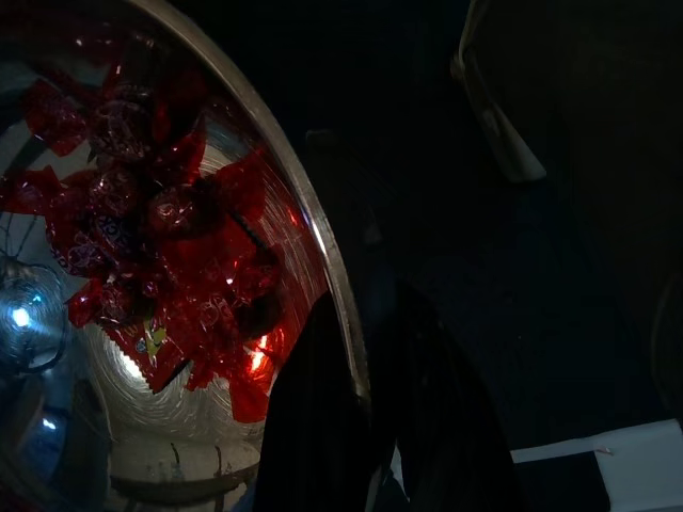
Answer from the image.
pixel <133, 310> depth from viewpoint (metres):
0.153
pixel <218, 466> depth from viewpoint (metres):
0.159
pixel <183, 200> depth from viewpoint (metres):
0.136
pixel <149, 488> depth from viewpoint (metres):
0.164
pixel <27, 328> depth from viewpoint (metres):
0.173
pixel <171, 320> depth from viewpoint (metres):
0.151
